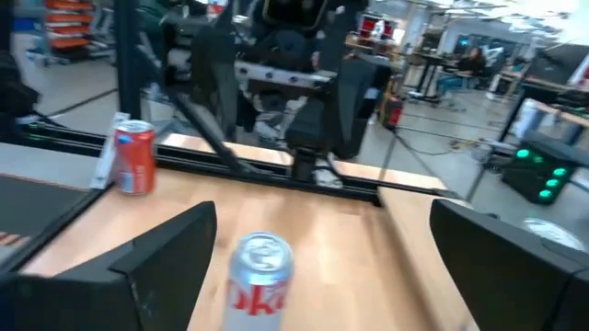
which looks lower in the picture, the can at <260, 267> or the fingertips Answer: the can at <260, 267>
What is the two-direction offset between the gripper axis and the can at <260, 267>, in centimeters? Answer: 4.0 centimeters left; 12.4 centimeters down
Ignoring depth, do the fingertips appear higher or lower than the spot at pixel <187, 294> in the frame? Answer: higher
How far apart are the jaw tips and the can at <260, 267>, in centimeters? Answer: 17.9 centimeters
